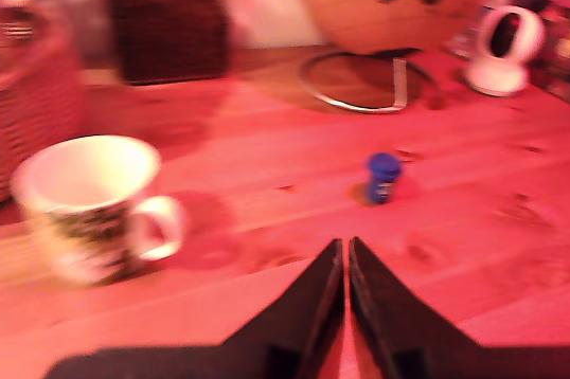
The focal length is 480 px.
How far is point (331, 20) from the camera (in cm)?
53.8
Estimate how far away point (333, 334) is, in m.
0.110
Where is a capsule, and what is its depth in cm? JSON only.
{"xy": [384, 177], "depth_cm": 42.9}
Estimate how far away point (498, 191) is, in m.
0.493
